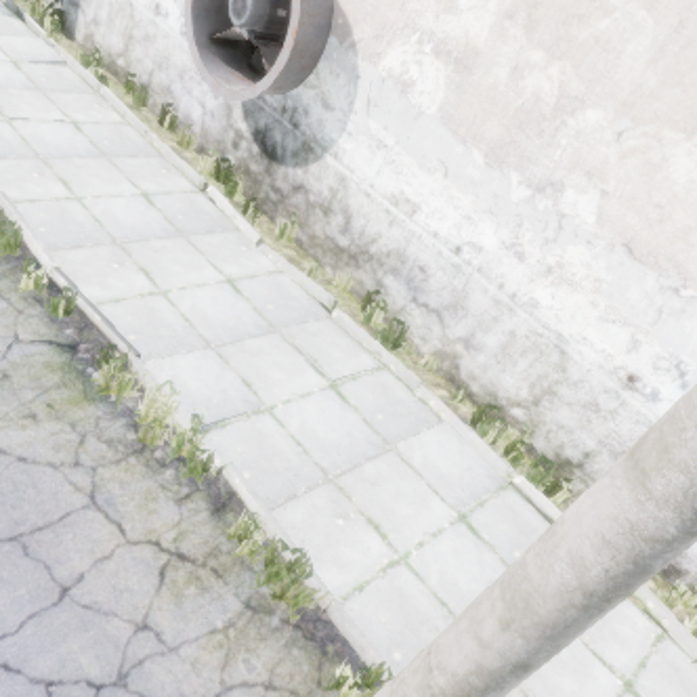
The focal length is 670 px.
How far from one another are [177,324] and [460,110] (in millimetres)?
3973

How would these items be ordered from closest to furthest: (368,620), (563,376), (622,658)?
(368,620) → (622,658) → (563,376)

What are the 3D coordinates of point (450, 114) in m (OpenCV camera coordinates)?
(1.11, -2.62, 7.95)

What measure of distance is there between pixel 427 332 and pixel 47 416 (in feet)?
15.8

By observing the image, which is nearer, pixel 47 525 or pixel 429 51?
pixel 47 525

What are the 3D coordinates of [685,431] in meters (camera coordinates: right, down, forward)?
(1.19, 0.31, 2.51)

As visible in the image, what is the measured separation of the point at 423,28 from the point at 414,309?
3230 mm

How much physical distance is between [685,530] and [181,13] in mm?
10519

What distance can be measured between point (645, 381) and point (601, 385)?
440mm

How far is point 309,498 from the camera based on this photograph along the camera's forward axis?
615cm

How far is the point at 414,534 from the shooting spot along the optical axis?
6.37m

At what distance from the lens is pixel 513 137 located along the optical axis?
7.54 m

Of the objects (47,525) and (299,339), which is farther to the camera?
(299,339)

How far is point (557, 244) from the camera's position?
7458 mm

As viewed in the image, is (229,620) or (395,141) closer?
(229,620)

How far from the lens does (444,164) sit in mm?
8127

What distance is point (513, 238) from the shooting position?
7.76 m

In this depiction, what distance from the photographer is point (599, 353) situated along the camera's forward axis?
24.3ft

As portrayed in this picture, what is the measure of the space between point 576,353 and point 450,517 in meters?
2.31

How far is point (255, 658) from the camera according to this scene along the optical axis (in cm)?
473

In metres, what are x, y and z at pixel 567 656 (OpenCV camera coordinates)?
(1.91, 2.74, 6.01)

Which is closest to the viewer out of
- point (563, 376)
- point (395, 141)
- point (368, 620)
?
point (368, 620)

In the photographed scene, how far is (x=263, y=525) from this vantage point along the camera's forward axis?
214 inches
